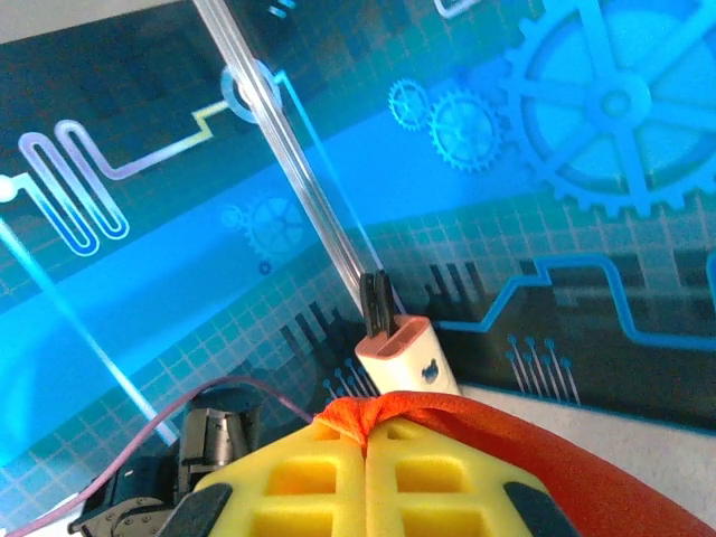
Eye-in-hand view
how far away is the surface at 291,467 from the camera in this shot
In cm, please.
7 centimetres

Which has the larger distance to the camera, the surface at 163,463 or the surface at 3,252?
the surface at 3,252

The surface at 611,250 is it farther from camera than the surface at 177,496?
yes

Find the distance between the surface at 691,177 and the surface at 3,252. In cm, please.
91 centimetres

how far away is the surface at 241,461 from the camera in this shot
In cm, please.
7 centimetres

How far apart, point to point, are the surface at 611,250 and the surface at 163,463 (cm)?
60 centimetres

